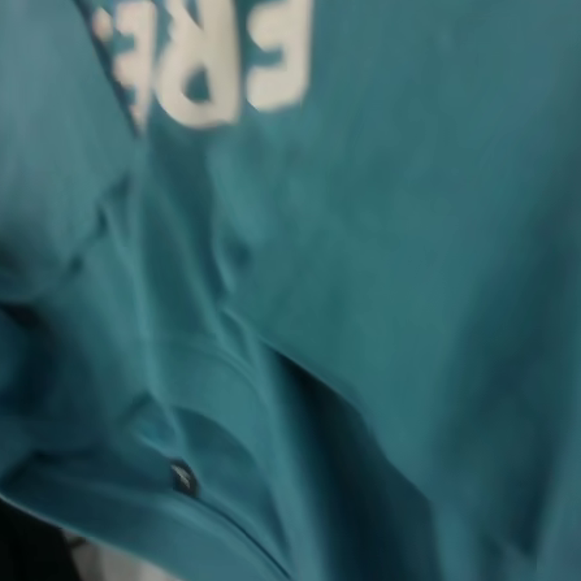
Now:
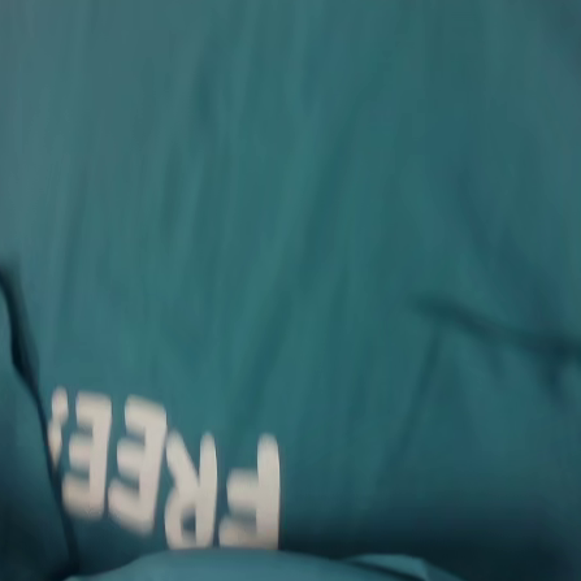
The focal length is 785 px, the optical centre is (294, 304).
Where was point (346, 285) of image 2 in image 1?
out of view
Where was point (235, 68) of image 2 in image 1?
out of view
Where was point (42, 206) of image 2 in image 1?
out of view
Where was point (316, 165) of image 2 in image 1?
out of view
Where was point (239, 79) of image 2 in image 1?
out of view
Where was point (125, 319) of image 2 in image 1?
out of view
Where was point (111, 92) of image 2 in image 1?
out of view
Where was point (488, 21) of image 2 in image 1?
out of view
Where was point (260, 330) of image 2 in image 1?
out of view
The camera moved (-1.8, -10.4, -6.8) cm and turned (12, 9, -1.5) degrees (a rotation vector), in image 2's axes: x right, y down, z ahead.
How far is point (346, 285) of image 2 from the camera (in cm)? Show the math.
In image 1: out of view, so can't triangulate
Estimated depth ~ 32.1 cm
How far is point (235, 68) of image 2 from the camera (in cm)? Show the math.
In image 1: out of view, so can't triangulate
Estimated depth ~ 37.9 cm
